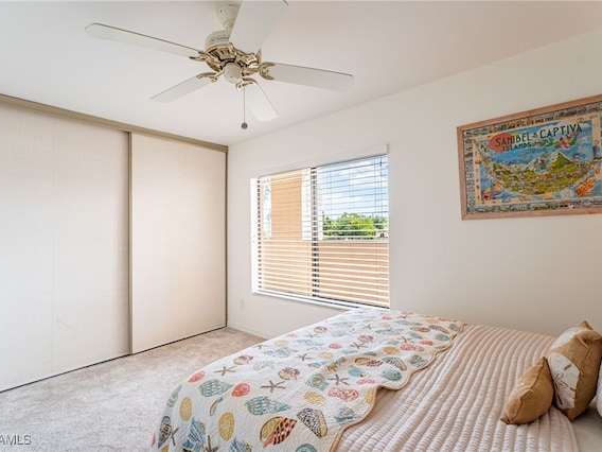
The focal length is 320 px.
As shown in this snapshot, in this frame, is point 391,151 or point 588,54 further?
point 391,151

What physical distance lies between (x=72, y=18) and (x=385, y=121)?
7.42 feet

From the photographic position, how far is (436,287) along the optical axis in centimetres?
254

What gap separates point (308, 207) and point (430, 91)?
161cm

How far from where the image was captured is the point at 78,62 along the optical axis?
2139 mm

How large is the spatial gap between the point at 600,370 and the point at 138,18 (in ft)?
8.39

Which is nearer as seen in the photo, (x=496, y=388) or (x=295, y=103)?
(x=496, y=388)

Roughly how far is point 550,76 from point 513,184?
69 cm

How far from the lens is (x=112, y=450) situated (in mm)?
1863

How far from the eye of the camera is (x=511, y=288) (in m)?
2.22

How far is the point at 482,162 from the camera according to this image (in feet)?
7.62

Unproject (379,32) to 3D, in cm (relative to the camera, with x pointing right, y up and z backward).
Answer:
(46, 113, -189)

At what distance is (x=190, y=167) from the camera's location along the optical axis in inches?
154

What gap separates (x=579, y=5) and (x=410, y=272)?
190cm

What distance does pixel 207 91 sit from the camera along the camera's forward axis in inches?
103

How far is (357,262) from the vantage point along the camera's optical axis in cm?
314

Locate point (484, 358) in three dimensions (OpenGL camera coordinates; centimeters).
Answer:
(86, -62, -152)

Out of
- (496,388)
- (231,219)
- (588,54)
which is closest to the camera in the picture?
(496,388)

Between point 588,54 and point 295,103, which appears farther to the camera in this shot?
point 295,103

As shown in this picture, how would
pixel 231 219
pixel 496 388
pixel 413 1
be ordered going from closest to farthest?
pixel 496 388 → pixel 413 1 → pixel 231 219

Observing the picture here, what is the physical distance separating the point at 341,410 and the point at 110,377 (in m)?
2.62

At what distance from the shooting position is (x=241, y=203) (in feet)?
13.6

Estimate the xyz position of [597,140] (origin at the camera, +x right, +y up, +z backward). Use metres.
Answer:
(1.74, 0.50, -1.92)
